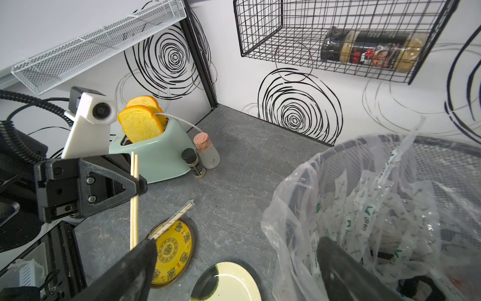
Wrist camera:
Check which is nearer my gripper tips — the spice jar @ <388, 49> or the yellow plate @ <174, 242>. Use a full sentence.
If you compare the spice jar @ <388, 49> and the yellow plate @ <174, 242>, the one nearest the gripper jaws is the spice jar.

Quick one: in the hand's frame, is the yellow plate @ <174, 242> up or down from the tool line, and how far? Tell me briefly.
Shift 315 mm down.

